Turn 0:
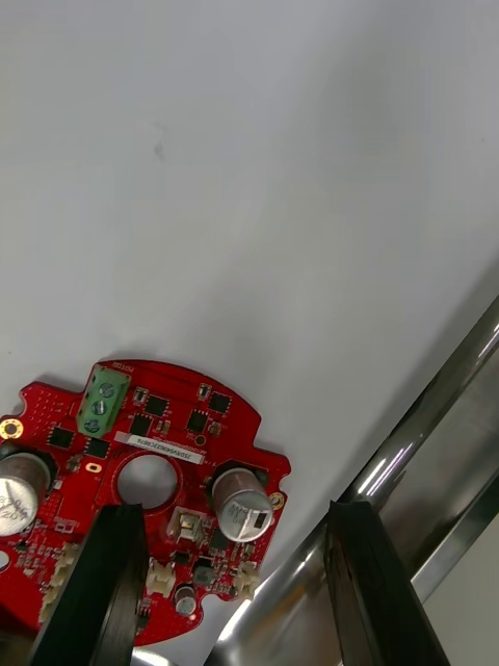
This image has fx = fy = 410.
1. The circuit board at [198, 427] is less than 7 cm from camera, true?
nope
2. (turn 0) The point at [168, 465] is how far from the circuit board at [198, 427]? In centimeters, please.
around 1.6 cm
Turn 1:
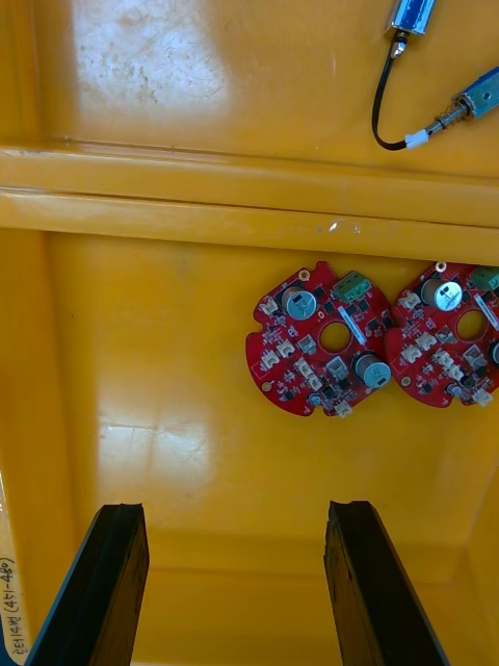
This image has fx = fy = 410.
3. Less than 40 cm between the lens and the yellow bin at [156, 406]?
yep
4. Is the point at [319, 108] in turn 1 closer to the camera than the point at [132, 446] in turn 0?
nope
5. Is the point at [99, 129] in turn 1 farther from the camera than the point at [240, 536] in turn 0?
yep
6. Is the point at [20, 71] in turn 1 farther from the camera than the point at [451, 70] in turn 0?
yep
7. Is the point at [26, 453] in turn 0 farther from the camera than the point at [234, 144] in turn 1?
nope
